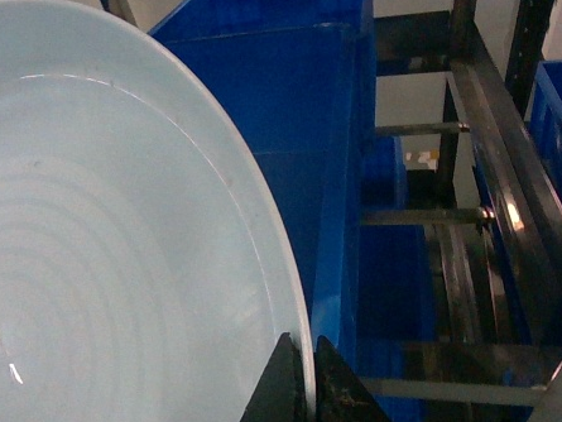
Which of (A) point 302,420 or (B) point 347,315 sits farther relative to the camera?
(B) point 347,315

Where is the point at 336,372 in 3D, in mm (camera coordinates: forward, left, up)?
(83, -9, -27)

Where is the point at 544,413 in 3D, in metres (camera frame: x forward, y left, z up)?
(0.430, -0.223, -0.172)

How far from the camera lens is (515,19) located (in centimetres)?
90.4

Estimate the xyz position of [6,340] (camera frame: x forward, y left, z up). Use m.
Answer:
(0.129, 0.073, -0.035)

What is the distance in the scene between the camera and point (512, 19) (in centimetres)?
91.7

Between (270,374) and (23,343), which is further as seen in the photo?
(23,343)

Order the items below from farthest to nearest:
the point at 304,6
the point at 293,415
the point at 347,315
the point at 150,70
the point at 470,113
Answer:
the point at 304,6
the point at 470,113
the point at 347,315
the point at 150,70
the point at 293,415

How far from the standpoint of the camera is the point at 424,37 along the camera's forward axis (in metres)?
0.982

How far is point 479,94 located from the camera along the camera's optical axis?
32.88 inches

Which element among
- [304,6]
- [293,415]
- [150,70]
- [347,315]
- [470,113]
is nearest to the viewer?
[293,415]

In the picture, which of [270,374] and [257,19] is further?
[257,19]

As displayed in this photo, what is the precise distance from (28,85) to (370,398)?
0.116 metres

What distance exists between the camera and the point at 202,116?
10.0 centimetres

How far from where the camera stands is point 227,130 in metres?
0.090

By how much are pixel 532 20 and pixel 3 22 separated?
975 millimetres

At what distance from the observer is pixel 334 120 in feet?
1.378

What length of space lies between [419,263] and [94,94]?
79.2 centimetres

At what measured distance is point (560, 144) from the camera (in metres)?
0.943

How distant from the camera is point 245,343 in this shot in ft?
0.339

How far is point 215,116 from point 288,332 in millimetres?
41

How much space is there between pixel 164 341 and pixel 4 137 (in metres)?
0.075

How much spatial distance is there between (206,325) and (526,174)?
59.4 cm
